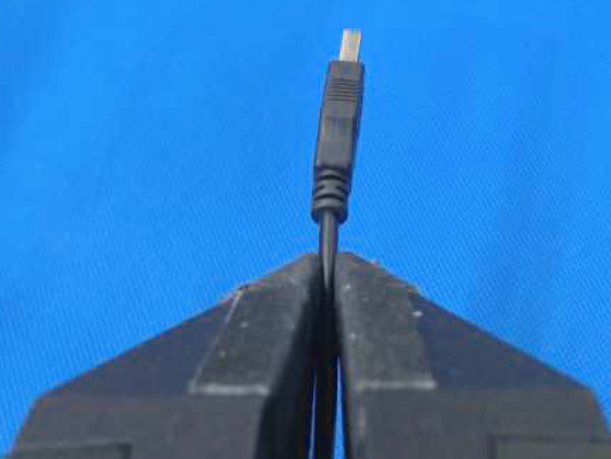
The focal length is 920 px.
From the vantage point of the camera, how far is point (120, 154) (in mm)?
267

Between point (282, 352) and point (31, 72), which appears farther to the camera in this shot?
point (31, 72)

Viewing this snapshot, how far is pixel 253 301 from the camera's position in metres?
0.120

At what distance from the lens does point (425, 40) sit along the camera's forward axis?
0.948 feet

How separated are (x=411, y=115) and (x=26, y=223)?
4.52 inches

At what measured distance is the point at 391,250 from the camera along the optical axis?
0.249 metres

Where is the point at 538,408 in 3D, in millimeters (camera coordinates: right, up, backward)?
(20, -15, -76)

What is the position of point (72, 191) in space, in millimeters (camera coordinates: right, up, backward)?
(-65, 11, -260)

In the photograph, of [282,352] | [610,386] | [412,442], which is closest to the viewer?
[412,442]

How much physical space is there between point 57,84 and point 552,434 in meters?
0.236

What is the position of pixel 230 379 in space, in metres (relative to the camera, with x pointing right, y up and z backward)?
(-0.007, -0.014, -0.087)

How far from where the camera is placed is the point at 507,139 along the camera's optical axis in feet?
0.881

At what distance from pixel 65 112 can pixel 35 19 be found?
4.0 centimetres

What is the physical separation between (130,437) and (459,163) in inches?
7.97

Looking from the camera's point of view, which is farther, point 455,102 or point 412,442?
point 455,102

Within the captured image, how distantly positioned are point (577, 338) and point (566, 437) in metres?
0.171

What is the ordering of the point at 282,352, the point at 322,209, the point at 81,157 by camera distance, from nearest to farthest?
the point at 282,352 → the point at 322,209 → the point at 81,157

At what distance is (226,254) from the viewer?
249 millimetres

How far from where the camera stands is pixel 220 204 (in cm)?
25.8

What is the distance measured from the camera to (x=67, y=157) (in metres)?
0.266

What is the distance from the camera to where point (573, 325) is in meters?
0.237

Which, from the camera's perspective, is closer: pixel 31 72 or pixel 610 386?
pixel 610 386

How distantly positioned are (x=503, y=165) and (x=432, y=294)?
0.155 ft
